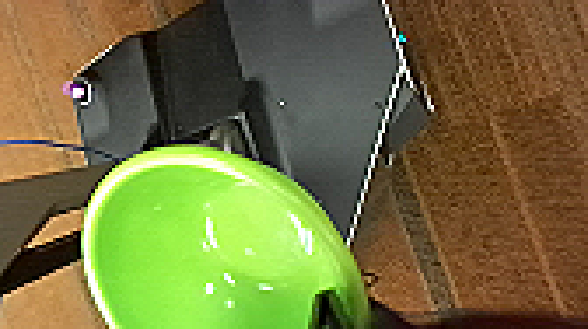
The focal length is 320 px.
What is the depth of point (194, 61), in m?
0.575
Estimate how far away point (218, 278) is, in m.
0.163
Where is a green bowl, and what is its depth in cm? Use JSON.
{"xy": [211, 236], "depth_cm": 16.0}
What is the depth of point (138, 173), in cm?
13.7
